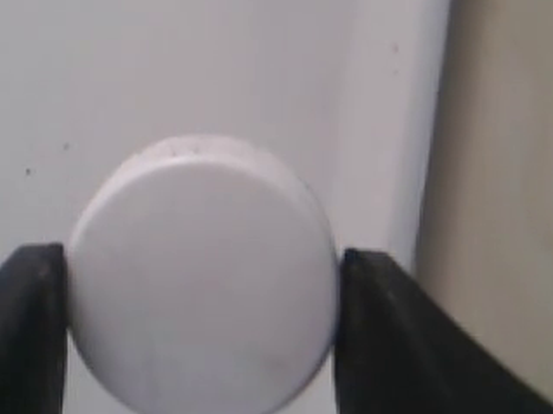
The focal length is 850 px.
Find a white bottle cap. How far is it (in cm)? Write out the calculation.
Location: (201, 265)
Edge pixels: (70, 283), (337, 283)
Span in pixels = 337 - 70 = 267 px
True span ≈ 3.5 cm
Distance = focal length · true span / span in pixels = 850 · 3.5 / 267 = 11.1 cm
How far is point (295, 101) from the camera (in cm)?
18.6
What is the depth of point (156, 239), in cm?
10.9
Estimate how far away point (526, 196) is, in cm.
17.5
